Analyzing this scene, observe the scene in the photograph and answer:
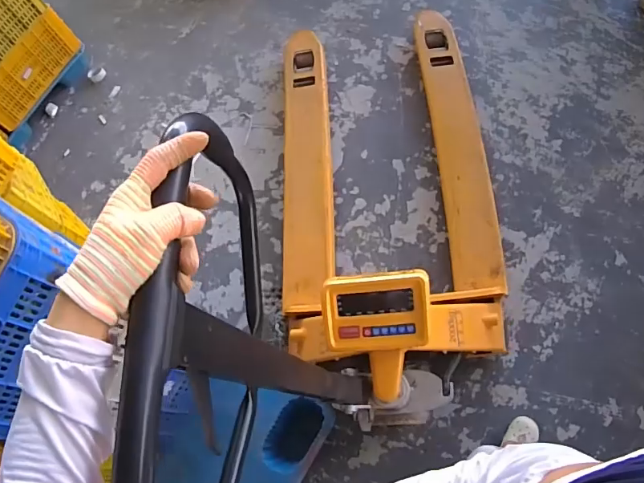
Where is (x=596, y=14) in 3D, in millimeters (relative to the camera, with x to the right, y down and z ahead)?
(1221, -925, 1718)

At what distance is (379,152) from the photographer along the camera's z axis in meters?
1.70

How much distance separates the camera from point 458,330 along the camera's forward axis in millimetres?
1220

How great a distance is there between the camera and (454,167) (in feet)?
5.04

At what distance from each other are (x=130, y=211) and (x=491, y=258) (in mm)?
1277

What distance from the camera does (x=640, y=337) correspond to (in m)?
1.32

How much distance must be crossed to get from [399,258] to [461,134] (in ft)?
1.51

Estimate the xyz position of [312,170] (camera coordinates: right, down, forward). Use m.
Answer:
(-0.029, -0.235, 1.622)

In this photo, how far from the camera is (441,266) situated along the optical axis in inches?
60.70

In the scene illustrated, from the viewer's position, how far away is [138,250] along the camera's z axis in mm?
315

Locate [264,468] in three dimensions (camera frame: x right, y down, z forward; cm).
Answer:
(-14.5, 64.5, 128.7)

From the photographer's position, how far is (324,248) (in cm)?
154.8

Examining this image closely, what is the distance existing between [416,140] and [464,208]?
1.122ft

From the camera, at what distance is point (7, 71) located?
6.038ft

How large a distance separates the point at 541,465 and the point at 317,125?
4.886 feet

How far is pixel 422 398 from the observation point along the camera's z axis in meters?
1.18
